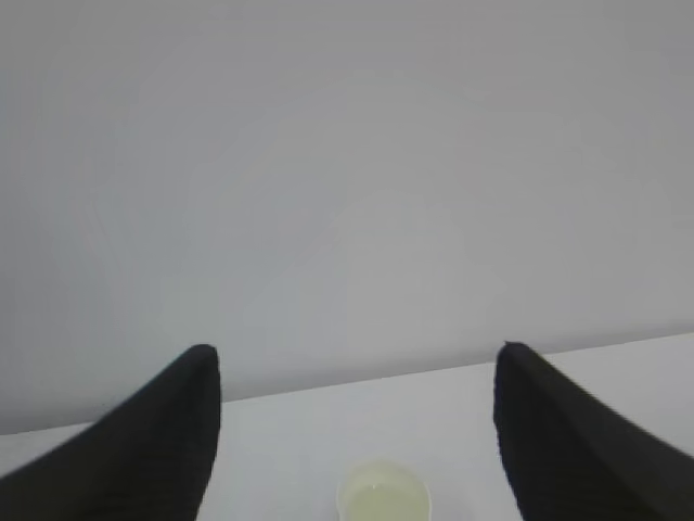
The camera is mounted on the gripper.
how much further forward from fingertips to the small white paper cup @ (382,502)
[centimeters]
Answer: 19.6 cm
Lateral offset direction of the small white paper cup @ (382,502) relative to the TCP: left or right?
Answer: right
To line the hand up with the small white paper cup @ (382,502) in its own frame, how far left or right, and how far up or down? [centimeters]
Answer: 2.2 cm to the right and 24.3 cm down
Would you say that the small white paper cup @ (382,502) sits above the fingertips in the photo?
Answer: no
